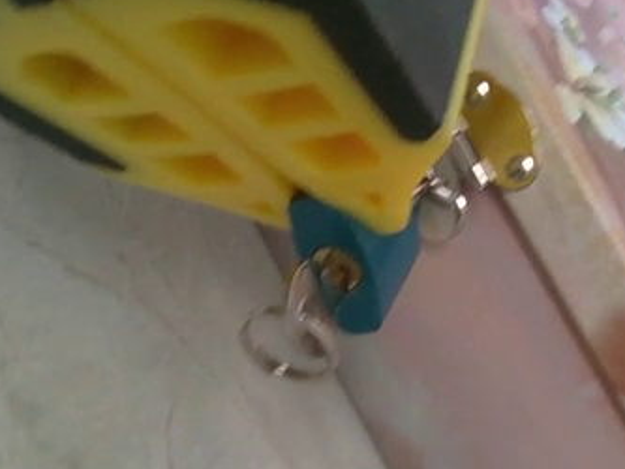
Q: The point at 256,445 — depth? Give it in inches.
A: The distance between the lens and the point at 256,445 is 6.5 inches.
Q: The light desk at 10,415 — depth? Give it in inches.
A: The distance between the lens and the light desk at 10,415 is 5.5 inches.
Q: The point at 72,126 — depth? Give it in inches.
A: The distance between the lens and the point at 72,126 is 3.6 inches.
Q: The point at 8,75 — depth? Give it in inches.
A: The distance between the lens and the point at 8,75 is 3.2 inches.
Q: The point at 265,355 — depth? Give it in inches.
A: The distance between the lens and the point at 265,355 is 7.0 inches.
